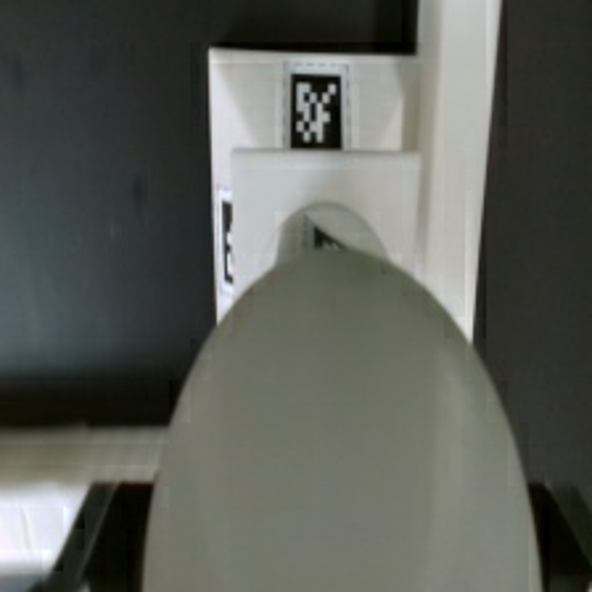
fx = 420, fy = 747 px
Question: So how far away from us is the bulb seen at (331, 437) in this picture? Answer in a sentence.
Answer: I'd estimate 6.6cm.

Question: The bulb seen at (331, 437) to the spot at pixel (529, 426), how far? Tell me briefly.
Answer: Close to 18.2cm.

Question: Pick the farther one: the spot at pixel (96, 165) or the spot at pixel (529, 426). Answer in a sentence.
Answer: The spot at pixel (529, 426), it's more distant.

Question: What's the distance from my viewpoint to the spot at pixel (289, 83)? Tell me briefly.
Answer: About 16.1cm from the camera.

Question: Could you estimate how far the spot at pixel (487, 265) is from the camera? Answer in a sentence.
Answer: The depth is 19.4cm.

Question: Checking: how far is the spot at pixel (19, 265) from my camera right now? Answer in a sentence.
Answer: It's roughly 18.9cm from the lens.

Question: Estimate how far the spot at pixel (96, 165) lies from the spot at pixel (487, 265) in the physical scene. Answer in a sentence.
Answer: I get 17.7cm.

